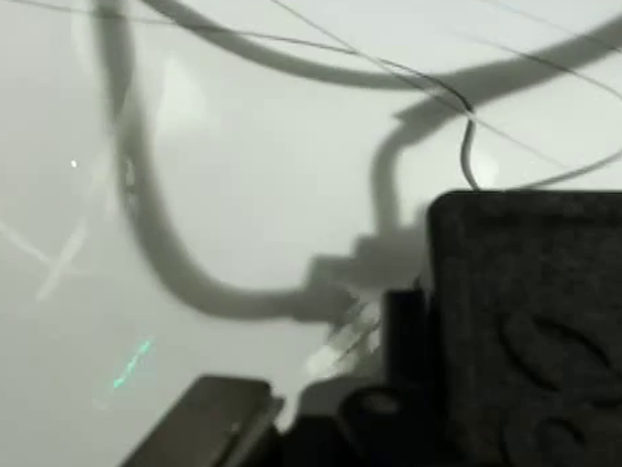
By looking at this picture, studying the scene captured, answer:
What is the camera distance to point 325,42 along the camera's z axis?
1.071ft

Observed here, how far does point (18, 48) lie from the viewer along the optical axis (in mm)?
288

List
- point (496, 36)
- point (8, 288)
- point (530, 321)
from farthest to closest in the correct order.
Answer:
point (496, 36) > point (8, 288) > point (530, 321)

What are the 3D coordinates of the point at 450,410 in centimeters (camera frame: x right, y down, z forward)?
(2.0, 2.5, 13.7)

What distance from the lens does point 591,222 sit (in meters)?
0.16

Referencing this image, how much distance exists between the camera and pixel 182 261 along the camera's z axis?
0.24m

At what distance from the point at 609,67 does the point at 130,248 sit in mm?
205

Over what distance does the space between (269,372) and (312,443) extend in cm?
9.8

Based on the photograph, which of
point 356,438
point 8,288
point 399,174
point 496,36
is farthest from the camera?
point 496,36

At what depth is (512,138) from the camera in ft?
1.01

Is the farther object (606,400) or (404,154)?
(404,154)

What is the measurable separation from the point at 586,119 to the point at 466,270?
192mm

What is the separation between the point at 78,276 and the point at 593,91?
0.20 meters

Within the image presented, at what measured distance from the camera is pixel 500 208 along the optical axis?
0.16 m

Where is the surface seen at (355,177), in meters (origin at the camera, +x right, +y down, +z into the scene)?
(0.013, -0.016, 0.277)

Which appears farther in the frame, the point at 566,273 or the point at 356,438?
the point at 566,273

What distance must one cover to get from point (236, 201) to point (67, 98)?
0.06 meters

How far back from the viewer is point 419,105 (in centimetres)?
31.0

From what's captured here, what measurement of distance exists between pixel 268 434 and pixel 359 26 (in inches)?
9.57

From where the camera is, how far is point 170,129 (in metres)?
0.28

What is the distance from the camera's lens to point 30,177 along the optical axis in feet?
0.82

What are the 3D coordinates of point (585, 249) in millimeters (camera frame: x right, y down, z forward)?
(45, 3, 157)

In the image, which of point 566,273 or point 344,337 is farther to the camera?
point 344,337
